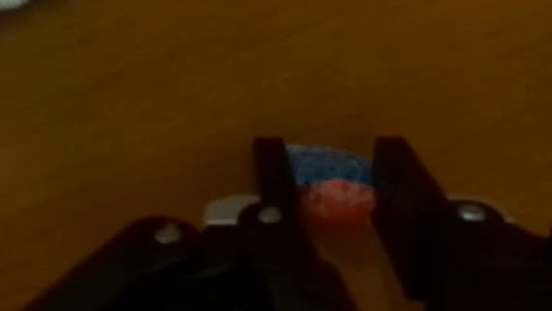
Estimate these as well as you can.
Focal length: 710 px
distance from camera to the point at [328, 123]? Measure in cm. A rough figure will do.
18 cm
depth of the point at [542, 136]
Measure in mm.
188 mm
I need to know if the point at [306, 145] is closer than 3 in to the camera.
no
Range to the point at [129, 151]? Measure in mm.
175 mm
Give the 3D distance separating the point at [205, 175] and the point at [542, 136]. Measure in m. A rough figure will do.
0.09 m
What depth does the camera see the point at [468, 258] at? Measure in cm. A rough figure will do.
11 cm
